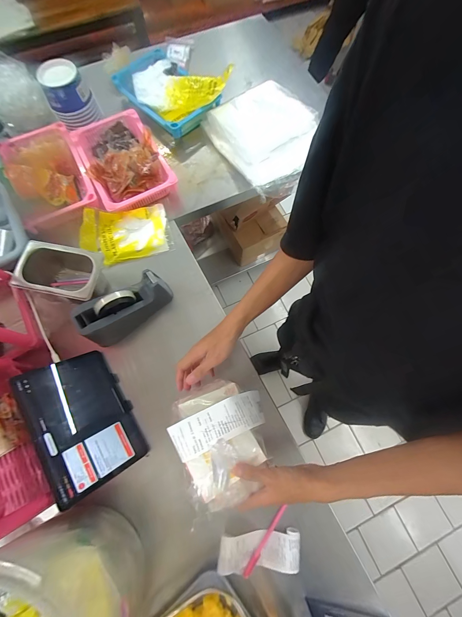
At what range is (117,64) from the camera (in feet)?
2.657

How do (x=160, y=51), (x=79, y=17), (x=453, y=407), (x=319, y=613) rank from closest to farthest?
(x=453, y=407) < (x=319, y=613) < (x=160, y=51) < (x=79, y=17)

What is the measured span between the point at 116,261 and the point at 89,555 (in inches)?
22.11

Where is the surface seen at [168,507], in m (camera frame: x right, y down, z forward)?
(-0.139, 0.442, 0.583)

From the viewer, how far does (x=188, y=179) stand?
735 millimetres

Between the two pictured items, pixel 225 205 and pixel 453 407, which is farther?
pixel 225 205

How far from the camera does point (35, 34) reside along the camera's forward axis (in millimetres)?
1438

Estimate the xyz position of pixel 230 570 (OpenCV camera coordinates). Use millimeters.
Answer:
(-1, 470, 471)

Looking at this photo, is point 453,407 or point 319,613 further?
point 319,613

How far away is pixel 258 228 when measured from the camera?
4.011 ft

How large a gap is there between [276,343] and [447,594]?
4.003 feet

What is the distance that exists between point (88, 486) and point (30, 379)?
0.222 m

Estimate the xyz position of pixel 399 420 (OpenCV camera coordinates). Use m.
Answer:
(0.254, 0.169, 0.396)

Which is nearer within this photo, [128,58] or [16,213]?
[16,213]

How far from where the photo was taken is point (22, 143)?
0.710m

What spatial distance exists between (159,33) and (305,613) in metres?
2.995

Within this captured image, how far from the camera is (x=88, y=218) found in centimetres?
63.7

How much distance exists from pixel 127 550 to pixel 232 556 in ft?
0.606

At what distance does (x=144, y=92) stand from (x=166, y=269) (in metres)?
0.544

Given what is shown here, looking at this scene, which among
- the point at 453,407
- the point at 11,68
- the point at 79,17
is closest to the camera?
the point at 453,407

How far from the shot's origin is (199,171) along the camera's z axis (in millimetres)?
750

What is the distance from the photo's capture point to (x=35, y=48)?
1493 mm

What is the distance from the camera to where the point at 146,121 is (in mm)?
813
